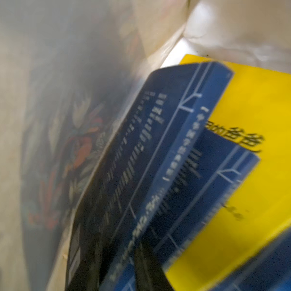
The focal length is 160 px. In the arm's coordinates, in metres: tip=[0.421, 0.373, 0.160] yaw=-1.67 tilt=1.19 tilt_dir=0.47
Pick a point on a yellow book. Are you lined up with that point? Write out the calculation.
Yellow book: at (287, 151)
Spot straight below the gripper: (123, 239)
Offset right in the picture ≈ 0.075 m
Offset up in the picture ≈ 0.043 m
Picture right, in the arm's axes = (cos(yaw), sin(yaw)) = (cos(-1.67), sin(-1.67)) = (-0.099, -0.995)
Picture up, in the arm's axes = (-sin(yaw), cos(yaw)) = (0.995, -0.099)
Move = offset right * picture right + offset up * picture up = 0.075 * (-0.099, -0.995) + 0.043 * (0.995, -0.099) = (0.035, -0.079) m
Target = tip + move = (0.421, 0.373) + (0.035, -0.079) = (0.456, 0.294) m
Distance to move = sqrt(0.035^2 + (-0.079)^2) = 0.086 m
Lined up (within 0.02 m)? 0.086 >= 0.02, so no
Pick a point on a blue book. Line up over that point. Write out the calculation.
Blue book: at (174, 163)
Spot straight below the gripper: (123, 239)
Offset right in the picture ≈ 0.039 m
Offset up in the picture ≈ 0.034 m
Picture right, in the arm's axes = (cos(yaw), sin(yaw)) = (cos(-1.67), sin(-1.67)) = (-0.099, -0.995)
Picture up, in the arm's axes = (-sin(yaw), cos(yaw)) = (0.995, -0.099)
Move = offset right * picture right + offset up * picture up = 0.039 * (-0.099, -0.995) + 0.034 * (0.995, -0.099) = (0.030, -0.042) m
Target = tip + move = (0.421, 0.373) + (0.030, -0.042) = (0.451, 0.331) m
Distance to move = sqrt(0.030^2 + (-0.042)^2) = 0.052 m
Lined up before the move (within 0.02 m)? 0.052 >= 0.02, so no
